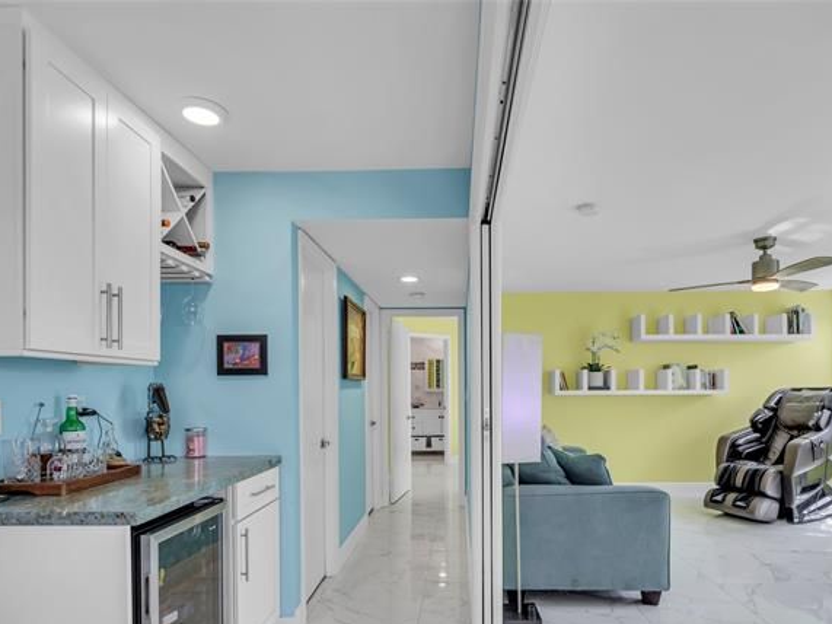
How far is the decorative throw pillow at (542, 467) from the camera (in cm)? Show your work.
Endpoints: (518, 480), (568, 481)
Physical size: about 29.3 cm
Apparent size = sqrt((568 - 518)^2 + (481 - 480)^2) = 50 px
Focal length: about 520 px
Depth = focal length * physical size / apparent size = 520 * 29.3 / 50 = 304.7 cm
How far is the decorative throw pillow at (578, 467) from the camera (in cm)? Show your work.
Endpoints: (551, 449), (612, 484)
Physical size: about 41.8 cm
Apparent size = sqrt((612 - 551)^2 + (484 - 449)^2) = 70 px
Depth = focal length * physical size / apparent size = 520 * 41.8 / 70 = 310.5 cm
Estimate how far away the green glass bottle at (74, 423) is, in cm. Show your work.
Endpoints: (72, 395), (72, 451)
Physical size: about 20.2 cm
Apparent size = 451 - 395 = 56 px
Depth = focal length * physical size / apparent size = 520 * 20.2 / 56 = 187.6 cm
